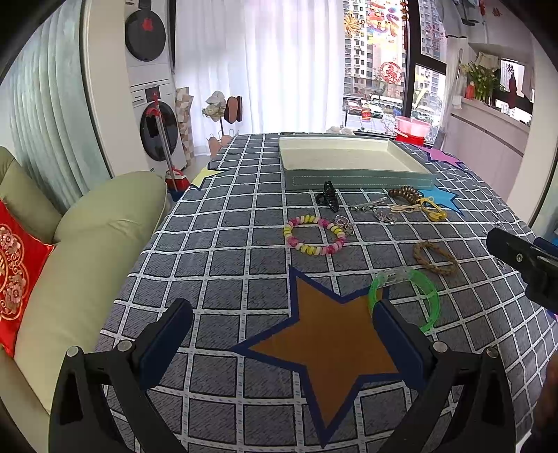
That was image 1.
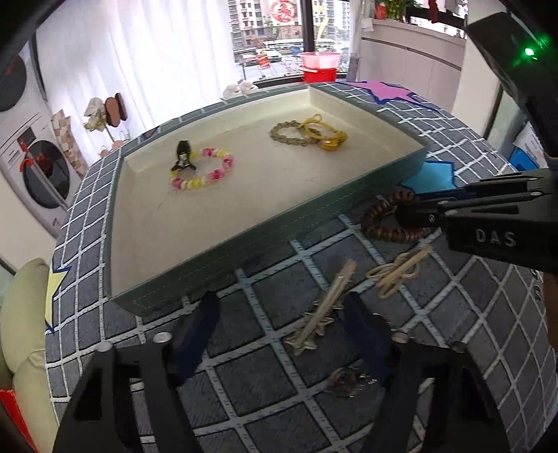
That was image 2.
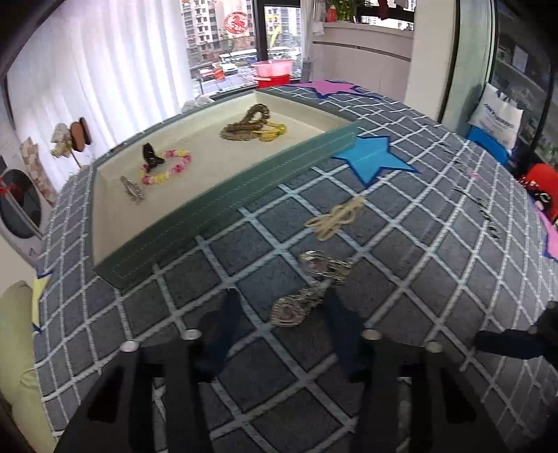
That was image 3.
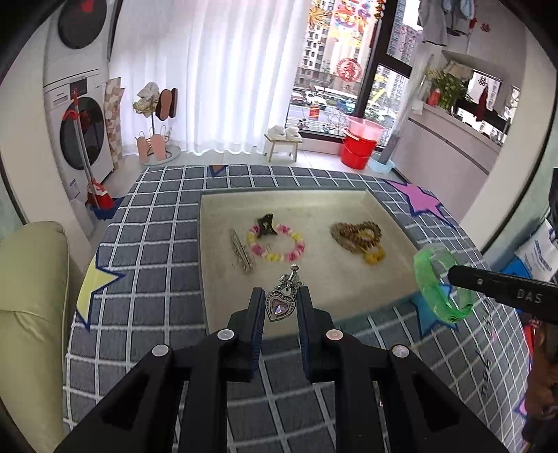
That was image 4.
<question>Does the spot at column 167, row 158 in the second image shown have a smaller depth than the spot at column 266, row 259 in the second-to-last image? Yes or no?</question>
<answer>no</answer>
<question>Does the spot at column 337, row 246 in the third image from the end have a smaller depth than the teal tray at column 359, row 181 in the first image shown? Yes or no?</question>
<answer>yes</answer>
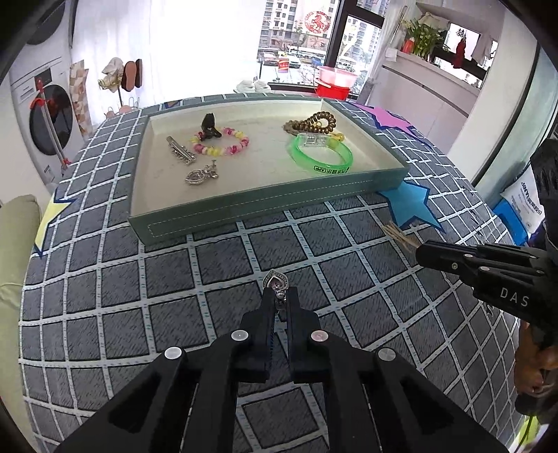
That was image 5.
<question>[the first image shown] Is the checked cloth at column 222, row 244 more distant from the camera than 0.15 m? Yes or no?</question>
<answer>yes</answer>
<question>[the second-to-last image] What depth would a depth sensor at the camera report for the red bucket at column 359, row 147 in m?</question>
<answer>approx. 1.71 m</answer>
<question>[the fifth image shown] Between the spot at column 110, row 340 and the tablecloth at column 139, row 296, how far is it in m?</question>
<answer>approx. 0.04 m</answer>
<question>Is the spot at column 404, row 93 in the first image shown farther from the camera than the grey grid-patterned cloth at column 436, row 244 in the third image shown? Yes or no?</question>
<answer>yes</answer>
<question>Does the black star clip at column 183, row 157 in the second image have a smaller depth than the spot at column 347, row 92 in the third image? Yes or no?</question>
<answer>yes</answer>
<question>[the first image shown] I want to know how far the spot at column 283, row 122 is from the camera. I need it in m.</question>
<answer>approx. 1.79 m</answer>
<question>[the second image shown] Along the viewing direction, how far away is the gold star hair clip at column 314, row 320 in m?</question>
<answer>approx. 0.12 m</answer>
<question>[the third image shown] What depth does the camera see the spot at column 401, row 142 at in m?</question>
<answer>approx. 0.25 m</answer>
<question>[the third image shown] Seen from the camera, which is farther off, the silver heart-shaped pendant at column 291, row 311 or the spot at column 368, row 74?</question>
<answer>the spot at column 368, row 74</answer>
